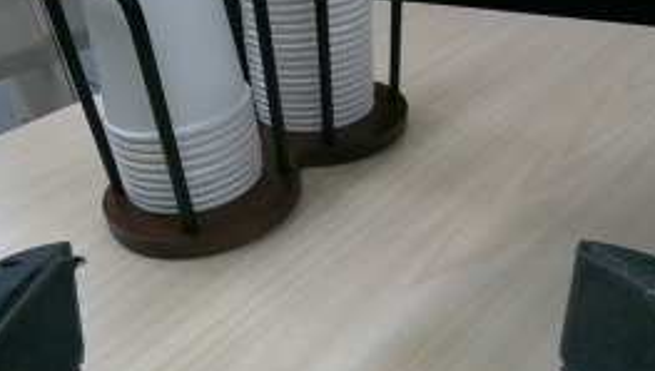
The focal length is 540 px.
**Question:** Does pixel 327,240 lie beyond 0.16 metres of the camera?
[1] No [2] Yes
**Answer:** [2]

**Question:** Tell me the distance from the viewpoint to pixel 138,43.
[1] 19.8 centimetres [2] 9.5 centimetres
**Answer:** [1]

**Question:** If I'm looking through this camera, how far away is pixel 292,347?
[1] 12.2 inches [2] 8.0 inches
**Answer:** [2]

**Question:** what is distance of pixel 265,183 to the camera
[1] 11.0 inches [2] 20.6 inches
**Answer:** [1]

